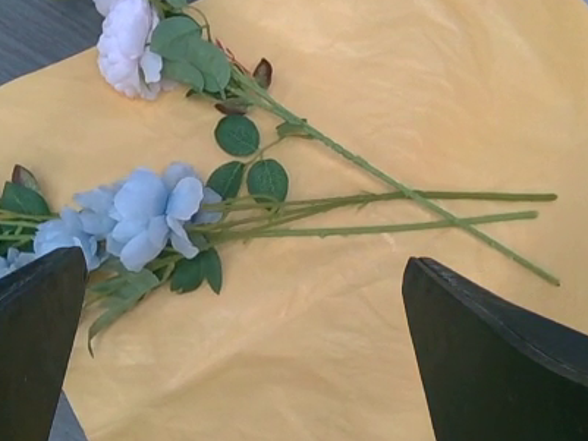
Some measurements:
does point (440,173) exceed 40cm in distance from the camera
Yep.
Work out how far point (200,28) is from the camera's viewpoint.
42.7cm from the camera.
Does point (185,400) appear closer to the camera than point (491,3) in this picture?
Yep.
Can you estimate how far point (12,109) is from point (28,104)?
They're about 1.3cm apart.
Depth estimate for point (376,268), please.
44.5cm, roughly.
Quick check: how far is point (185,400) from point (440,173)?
Estimated: 26.7cm.
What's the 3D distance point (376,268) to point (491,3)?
About 26.9cm.
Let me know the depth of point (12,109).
Somewhere near 43.4cm.
